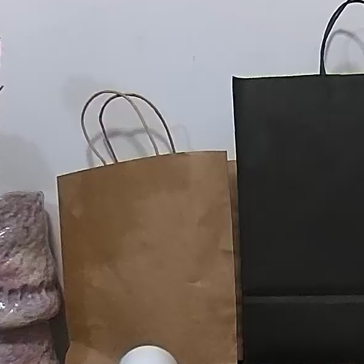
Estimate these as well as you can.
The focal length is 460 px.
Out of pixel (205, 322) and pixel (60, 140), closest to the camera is pixel (205, 322).
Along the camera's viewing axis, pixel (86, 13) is 57.5 cm out.
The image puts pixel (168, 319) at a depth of 45.2 cm.
